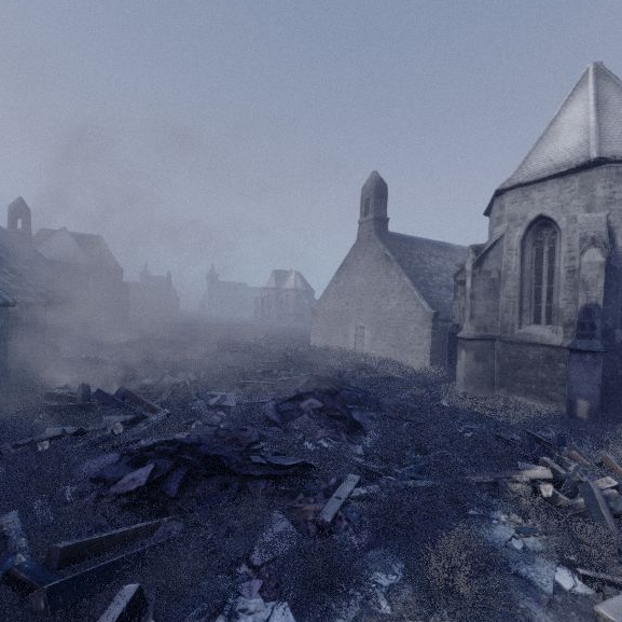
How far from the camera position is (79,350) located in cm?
1937

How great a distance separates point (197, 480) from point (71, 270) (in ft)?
156

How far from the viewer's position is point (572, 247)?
34.0 feet

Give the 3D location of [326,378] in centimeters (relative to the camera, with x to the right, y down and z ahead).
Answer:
(52, 238, 1192)

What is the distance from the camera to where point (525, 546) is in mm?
4458

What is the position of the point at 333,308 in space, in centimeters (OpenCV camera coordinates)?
(180, -12, 2765)

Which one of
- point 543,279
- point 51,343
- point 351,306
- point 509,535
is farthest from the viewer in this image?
point 351,306

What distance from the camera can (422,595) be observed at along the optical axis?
3450 mm

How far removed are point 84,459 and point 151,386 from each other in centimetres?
522

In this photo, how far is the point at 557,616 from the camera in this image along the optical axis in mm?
3462

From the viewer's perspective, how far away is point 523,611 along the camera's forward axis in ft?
11.3

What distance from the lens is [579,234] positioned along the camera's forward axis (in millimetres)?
9674

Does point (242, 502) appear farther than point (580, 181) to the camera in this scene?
No

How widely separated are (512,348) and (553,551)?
8.21 meters

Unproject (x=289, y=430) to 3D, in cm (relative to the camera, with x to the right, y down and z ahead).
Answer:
(-50, 277, 789)

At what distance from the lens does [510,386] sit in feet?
38.1

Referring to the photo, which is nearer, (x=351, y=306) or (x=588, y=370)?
(x=588, y=370)

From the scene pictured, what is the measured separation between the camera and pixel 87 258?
4382cm

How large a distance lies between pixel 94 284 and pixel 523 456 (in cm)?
4857

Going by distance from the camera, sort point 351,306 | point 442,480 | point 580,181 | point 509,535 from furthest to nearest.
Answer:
point 351,306 → point 580,181 → point 442,480 → point 509,535

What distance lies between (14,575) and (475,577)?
4341mm

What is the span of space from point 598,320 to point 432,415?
495 cm
